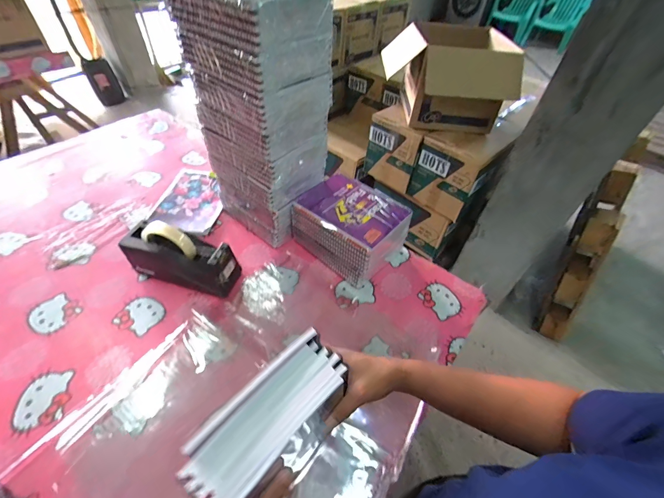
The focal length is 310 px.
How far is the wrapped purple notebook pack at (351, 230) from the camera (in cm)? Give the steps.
Opposite edges: (305, 192), (390, 253)
Real size ≈ 22.8 cm
Size in pixels = √((390 − 305)² + (253 − 192)²) = 105 px
Depth = focal length × real size ÷ size in pixels = 310 × 22.8 ÷ 105 = 67.3 cm
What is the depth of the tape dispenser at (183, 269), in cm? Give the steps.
Opposite edges: (119, 241), (240, 276)
Real size ≈ 24.3 cm
Size in pixels = √((240 − 119)² + (276 − 241)²) = 126 px
Depth = focal length × real size ÷ size in pixels = 310 × 24.3 ÷ 126 = 59.8 cm
